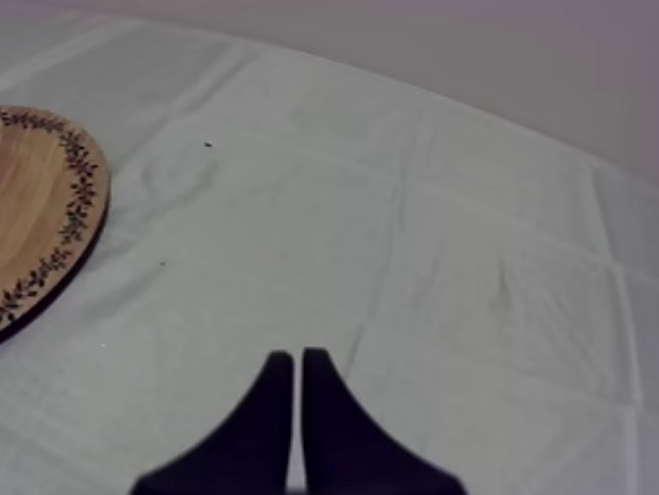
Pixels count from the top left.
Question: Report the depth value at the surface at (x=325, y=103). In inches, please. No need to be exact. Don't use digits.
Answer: Twenty inches.

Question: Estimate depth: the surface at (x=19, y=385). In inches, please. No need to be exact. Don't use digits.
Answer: Nine inches.

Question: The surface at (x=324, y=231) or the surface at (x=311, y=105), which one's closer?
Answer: The surface at (x=324, y=231).

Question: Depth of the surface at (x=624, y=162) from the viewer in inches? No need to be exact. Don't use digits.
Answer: Twenty-three inches.

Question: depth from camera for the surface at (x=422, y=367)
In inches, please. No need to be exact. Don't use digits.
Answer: Twelve inches.

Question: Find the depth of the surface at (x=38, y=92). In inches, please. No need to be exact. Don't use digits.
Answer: Seventeen inches.

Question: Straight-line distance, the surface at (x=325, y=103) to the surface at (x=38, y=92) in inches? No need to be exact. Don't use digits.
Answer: Twelve inches.

